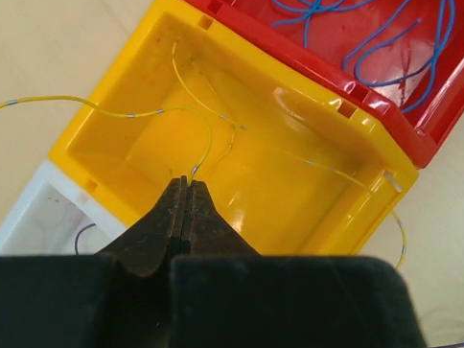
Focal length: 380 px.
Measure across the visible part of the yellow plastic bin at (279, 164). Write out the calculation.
Physical size ≈ 17.6 cm
Opposite edges: (102, 80), (364, 241)
Size in pixels = √((364 − 102)² + (241 − 80)²) = 308 px
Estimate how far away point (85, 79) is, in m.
0.307
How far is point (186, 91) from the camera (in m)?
0.280
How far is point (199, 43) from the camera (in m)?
0.229
